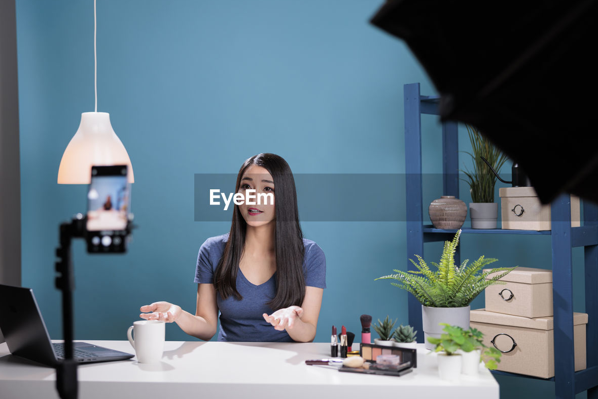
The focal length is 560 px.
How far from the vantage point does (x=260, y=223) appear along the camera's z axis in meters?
2.17

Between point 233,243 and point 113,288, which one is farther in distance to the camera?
point 113,288

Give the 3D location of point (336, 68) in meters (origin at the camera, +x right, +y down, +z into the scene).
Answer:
(0.20, -0.70, 2.98)

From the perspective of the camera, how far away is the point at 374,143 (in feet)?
9.70

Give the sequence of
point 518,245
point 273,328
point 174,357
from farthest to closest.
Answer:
point 518,245
point 273,328
point 174,357

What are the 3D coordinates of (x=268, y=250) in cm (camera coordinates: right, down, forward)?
(-12, 20, 224)

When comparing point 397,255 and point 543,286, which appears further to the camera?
point 397,255

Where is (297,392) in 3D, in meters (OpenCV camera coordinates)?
(0.00, 0.47, 1.37)

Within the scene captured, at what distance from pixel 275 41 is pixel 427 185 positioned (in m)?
1.13

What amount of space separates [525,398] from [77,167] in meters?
2.35

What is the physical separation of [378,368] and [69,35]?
267 centimetres

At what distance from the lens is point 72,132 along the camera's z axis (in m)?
3.15

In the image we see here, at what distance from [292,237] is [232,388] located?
873mm

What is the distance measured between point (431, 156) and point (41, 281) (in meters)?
2.29

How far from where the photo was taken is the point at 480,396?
1.33 m

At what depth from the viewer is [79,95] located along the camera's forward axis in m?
3.15

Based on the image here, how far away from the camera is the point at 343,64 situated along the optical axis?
298cm

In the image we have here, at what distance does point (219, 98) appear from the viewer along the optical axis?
121 inches

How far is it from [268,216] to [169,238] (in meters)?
1.10

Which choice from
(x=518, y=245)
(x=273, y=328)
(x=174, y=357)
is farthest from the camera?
(x=518, y=245)

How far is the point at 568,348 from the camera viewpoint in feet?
7.03

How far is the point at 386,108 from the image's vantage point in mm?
2946

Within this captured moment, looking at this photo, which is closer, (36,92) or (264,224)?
(264,224)
